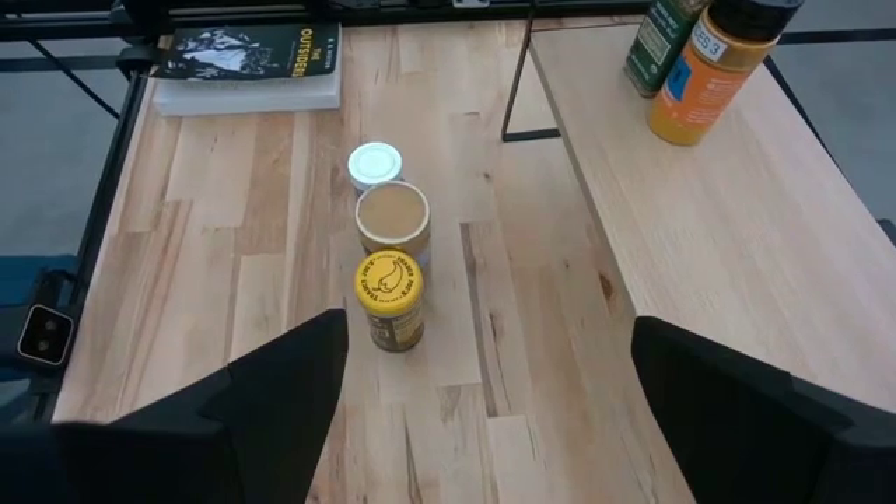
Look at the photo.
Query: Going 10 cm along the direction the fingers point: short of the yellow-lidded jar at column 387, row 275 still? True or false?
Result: True.
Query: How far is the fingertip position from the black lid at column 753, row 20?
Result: 26.9 cm.
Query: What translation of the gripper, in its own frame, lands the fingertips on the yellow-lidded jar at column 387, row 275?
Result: 5.7 cm to the left; 7.1 cm down; 20.5 cm forward.
